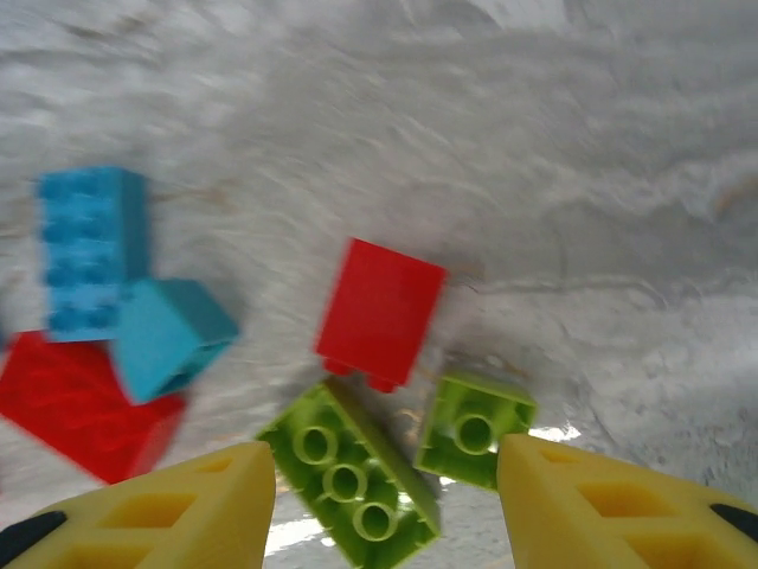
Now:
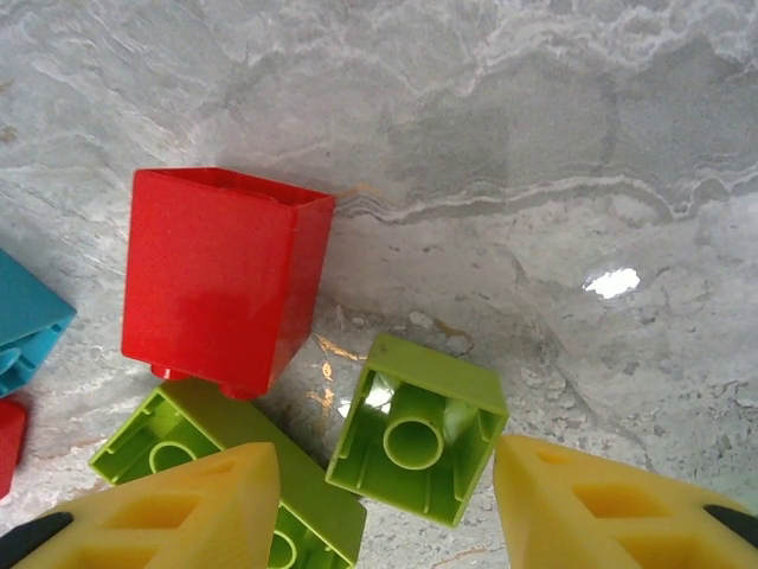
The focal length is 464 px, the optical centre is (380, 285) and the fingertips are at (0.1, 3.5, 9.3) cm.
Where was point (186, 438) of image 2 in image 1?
[329, 423]
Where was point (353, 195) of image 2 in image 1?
[459, 272]
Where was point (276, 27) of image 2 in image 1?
[423, 167]
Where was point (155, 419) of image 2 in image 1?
[308, 407]
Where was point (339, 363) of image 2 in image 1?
[432, 387]
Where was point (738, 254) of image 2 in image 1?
[710, 335]
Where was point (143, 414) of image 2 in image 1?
[302, 402]
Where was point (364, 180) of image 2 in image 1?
[467, 263]
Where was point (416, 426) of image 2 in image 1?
[477, 422]
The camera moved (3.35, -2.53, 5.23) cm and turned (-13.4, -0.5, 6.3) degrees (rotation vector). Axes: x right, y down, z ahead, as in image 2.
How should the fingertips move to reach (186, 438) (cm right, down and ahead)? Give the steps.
In image 1: (329, 423)
Lens distortion: small
Without the rotation = (329, 423) rotated by (13.4, 0.5, -6.3) degrees = (344, 315)
Parallax in x = 344 - 186 = 158 px
Pixels from centre = 344 - 380 = -36 px
Depth = (focal length * move right - pixels from centre * move ahead) / parallax = (464 * 3.35 - (-36) * 5.23) / 158 = (1554.4 - (-188.28)) / 158 = 1742.68 / 158 = 11.0 cm
Right of the camera = (x - centre x) * depth / focal length = (186 - 380) * 11.0 / 464 = -4.6 cm
Down from the camera = (y - centre y) * depth / focal length = (438 - 285) * 11.0 / 464 = 3.6 cm
Offset = (right, down, depth) - fingertips = (-4.6, 3.6, 11.0) - (0.1, 3.5, 9.3) = (-4.7, 0.1, 1.7) cm
Between the fingers? maybe
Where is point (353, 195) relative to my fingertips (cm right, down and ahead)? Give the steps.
In image 1: (459, 272)
Lens distortion: small
Without the rotation = (459, 272) rotated by (13.4, 0.5, -6.3) degrees = (458, 151)
Parallax in x = 458 - 353 = 105 px
Pixels from centre = 458 - 380 = 78 px
Depth = (focal length * move right - pixels from centre * move ahead) / parallax = (464 * 3.35 - 78 * 5.23) / 105 = (1554.4 - 407.94) / 105 = 1146.46 / 105 = 10.9 cm
Right of the camera = (x - centre x) * depth / focal length = (353 - 380) * 10.9 / 464 = -0.6 cm
Down from the camera = (y - centre y) * depth / focal length = (195 - 285) * 10.9 / 464 = -2.1 cm
Offset = (right, down, depth) - fingertips = (-0.6, -2.1, 10.9) - (0.1, 3.5, 9.3) = (-0.7, -5.6, 1.6) cm
Between the fingers? no
